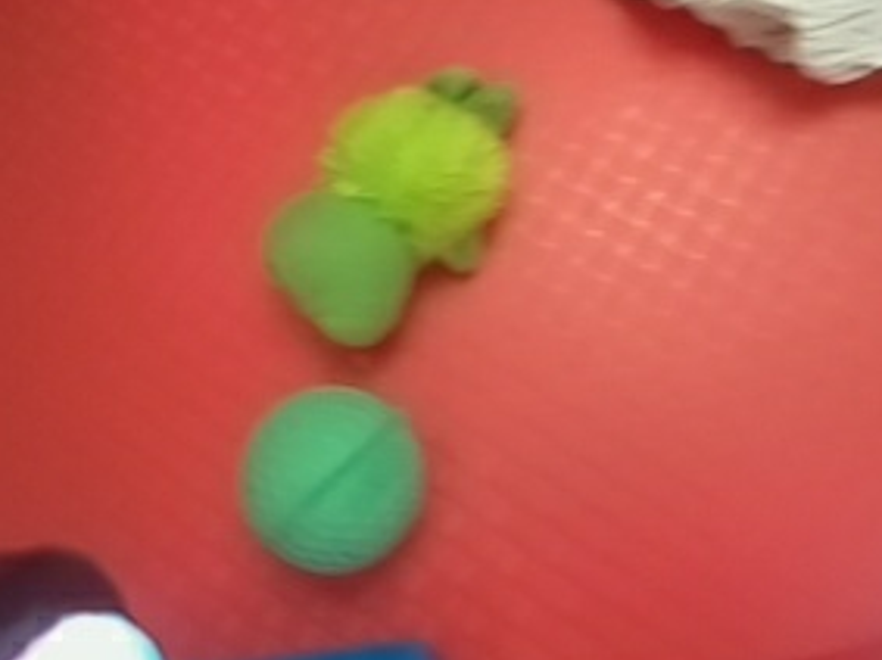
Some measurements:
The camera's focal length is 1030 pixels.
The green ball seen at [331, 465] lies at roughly 21 cm from the camera.
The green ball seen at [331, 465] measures 4 cm across.
